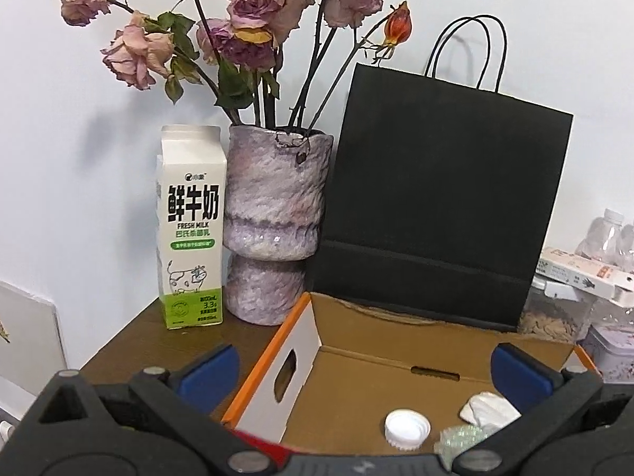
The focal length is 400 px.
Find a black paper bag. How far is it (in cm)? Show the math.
Location: (442, 186)
Edge pixels: (331, 175), (547, 226)
Apparent span = sqrt((547 - 331)^2 + (226 - 175)^2) = 222 px
Physical span: about 24.8 cm
Distance from the camera = focal length * physical span / apparent span = 400 * 24.8 / 222 = 44.7 cm
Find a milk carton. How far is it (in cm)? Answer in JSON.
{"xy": [192, 162], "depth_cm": 37.9}
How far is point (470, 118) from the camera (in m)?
0.40
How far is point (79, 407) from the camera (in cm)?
7.1
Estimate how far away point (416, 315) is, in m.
0.43
